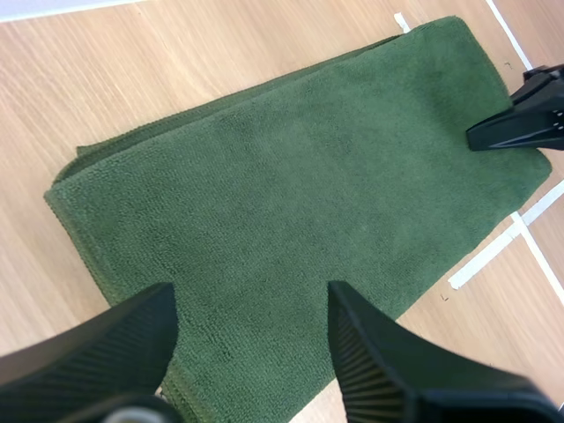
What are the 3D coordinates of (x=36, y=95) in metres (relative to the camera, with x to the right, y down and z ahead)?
(-0.148, -0.067, 0.200)

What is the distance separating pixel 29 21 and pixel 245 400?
0.261 m

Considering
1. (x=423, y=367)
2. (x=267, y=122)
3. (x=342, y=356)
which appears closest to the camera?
(x=423, y=367)

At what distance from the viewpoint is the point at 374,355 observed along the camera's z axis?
0.068 m

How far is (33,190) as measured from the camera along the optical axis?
0.617 ft

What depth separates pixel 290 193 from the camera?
0.770 feet

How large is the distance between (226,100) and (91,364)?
8.01 inches

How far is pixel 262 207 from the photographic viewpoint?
0.224 metres

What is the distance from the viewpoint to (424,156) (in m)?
0.293

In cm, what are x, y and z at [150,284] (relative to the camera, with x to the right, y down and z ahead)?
(-7.6, 4.1, 18.9)

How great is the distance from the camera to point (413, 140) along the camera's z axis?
0.959 feet

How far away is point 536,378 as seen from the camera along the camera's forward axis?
0.970 feet

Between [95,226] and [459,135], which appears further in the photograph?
[459,135]

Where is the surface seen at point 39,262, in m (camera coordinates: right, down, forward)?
(-0.133, 0.028, 0.181)

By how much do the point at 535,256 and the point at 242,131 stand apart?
30.8 cm

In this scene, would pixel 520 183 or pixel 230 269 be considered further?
pixel 520 183

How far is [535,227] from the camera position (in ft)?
1.127

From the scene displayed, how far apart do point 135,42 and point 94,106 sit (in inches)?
2.18

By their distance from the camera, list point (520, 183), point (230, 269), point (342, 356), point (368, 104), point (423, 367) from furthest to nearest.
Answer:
point (520, 183) > point (368, 104) > point (230, 269) > point (342, 356) > point (423, 367)

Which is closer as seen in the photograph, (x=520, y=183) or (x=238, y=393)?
(x=238, y=393)

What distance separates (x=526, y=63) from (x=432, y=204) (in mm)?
277

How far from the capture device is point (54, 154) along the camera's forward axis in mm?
196

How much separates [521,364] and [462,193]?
6.16 inches
